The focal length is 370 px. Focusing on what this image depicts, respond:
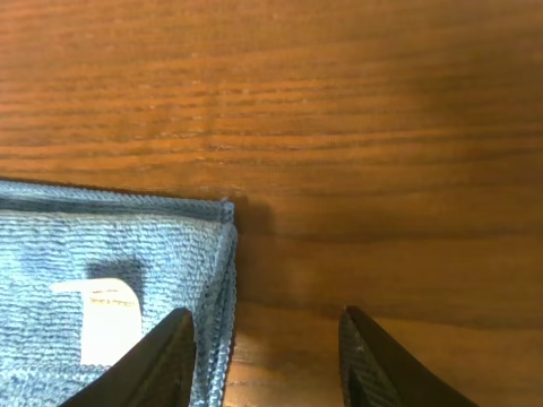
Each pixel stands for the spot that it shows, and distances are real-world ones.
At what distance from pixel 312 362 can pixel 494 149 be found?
0.100 metres

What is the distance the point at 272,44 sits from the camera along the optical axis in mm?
157

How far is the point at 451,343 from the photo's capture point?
0.120m

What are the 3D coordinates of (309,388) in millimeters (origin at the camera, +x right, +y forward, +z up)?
(12, 121, -61)

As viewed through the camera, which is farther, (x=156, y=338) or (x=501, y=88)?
(x=501, y=88)

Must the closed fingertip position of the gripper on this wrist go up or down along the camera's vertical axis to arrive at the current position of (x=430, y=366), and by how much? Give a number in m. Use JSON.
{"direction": "down", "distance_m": 0.018}

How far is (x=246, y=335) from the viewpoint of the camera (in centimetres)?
12.8

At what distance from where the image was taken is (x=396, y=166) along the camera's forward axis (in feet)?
0.449

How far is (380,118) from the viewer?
0.468ft

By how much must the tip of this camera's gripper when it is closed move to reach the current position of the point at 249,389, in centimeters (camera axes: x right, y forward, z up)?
(-0.5, 2.8, -2.8)

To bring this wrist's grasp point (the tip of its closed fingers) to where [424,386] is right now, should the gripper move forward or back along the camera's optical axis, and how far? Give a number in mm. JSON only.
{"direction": "back", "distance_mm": 37}

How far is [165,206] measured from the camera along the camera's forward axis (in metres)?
0.142

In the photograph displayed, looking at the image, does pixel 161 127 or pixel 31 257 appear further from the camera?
pixel 161 127

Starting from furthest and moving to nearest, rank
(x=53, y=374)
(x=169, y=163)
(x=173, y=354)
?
1. (x=169, y=163)
2. (x=53, y=374)
3. (x=173, y=354)

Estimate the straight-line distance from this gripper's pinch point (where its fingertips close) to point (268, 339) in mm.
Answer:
34

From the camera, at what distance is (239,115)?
15.0cm

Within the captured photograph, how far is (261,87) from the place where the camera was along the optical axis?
15.2 cm

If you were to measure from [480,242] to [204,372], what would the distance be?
4.01 inches

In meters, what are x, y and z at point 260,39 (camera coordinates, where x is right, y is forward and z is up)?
(-0.005, 0.159, 0.072)

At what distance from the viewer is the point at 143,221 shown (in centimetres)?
12.5

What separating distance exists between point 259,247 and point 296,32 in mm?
94

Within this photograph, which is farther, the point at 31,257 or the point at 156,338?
the point at 31,257

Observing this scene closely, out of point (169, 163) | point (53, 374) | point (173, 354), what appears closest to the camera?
point (173, 354)

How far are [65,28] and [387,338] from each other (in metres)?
0.195

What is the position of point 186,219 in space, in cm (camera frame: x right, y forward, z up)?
(-2.9, 12.5, -0.6)

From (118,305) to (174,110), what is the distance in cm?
8.2

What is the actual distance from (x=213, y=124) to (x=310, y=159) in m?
0.043
